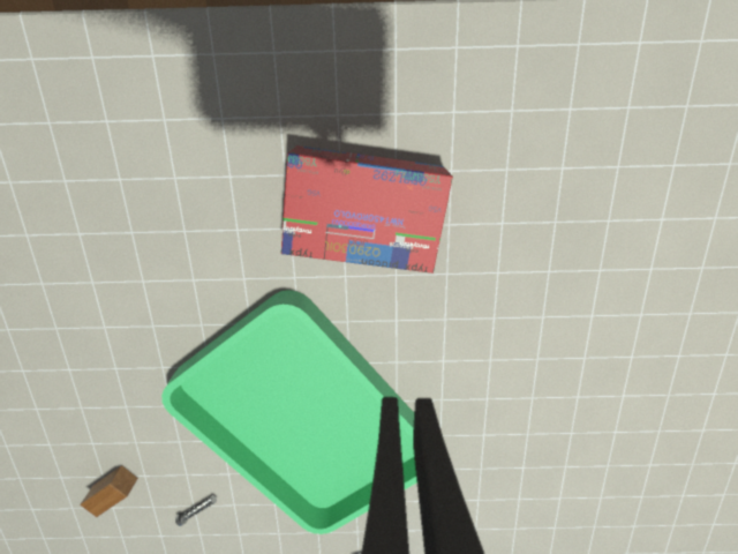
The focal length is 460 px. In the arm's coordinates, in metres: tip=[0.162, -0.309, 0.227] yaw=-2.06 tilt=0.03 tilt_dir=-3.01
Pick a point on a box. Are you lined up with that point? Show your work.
Box: pixel (363, 209)
Going straight down, the gripper lands at: (381, 213)
Offset right in the image ≈ -0.013 m
Offset up in the image ≈ 0.002 m
Image right, in the arm's axes = (cos(yaw), sin(yaw)) = (cos(-2.06), sin(-2.06)) = (-0.470, -0.883)
Image up, in the arm's axes = (-sin(yaw), cos(yaw)) = (0.883, -0.470)
Move = offset right × image right + offset up × image up = -0.013 × (-0.470, -0.883) + 0.002 × (0.883, -0.470) = (0.008, 0.011) m
Target = tip + move = (0.162, -0.309) + (0.008, 0.011) = (0.170, -0.298) m
Distance to move = √(0.008² + 0.011²) = 0.014 m
Lined up (within 0.02 m)? 0.014 < 0.02, so yes
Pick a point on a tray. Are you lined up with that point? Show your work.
Tray: pixel (291, 411)
Going straight down, the gripper lands at: (381, 213)
Offset right in the image ≈ -0.080 m
Offset up in the image ≈ -0.209 m
Image right, in the arm's axes = (cos(yaw), sin(yaw)) = (cos(-2.06), sin(-2.06)) = (-0.470, -0.883)
Image up, in the arm's axes = (-sin(yaw), cos(yaw)) = (0.883, -0.470)
Move = offset right × image right + offset up × image up = -0.080 × (-0.470, -0.883) + (-0.209) × (0.883, -0.470) = (-0.147, 0.169) m
Target = tip + move = (0.162, -0.309) + (-0.147, 0.169) = (0.015, -0.140) m
Distance to move = √((-0.147)² + 0.169²) = 0.224 m
Lined up (within 0.02 m)? 0.224 ≥ 0.02, so no
